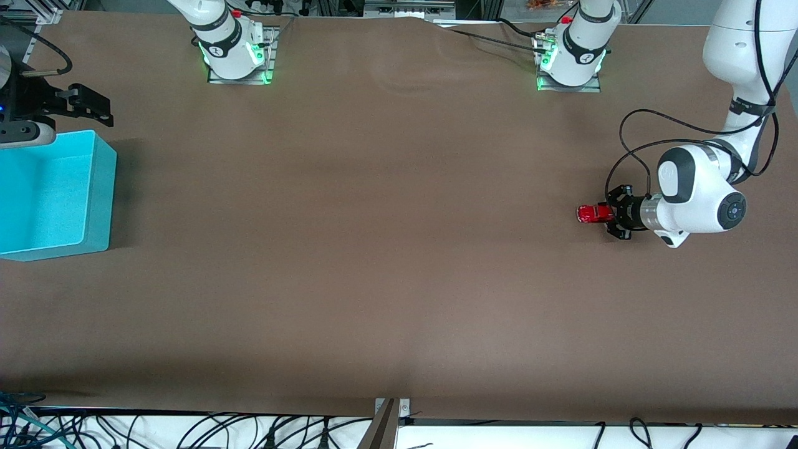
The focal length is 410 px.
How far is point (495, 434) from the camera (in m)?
0.948
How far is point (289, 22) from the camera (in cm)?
132.2
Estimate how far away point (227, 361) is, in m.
0.991
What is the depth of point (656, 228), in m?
0.878
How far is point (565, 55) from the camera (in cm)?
117.2
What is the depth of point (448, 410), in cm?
95.9
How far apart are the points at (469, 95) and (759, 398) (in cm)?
106.7
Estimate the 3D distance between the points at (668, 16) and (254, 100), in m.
2.373
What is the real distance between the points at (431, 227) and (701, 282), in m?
0.713
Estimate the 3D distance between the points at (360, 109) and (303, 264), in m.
0.493
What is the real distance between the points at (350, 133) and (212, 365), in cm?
71.4
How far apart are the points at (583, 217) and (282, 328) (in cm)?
84.0
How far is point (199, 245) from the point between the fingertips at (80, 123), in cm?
46.9
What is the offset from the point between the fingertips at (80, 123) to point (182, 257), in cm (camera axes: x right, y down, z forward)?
-4.4, 25.7, 40.0
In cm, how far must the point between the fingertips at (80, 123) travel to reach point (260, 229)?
48.7
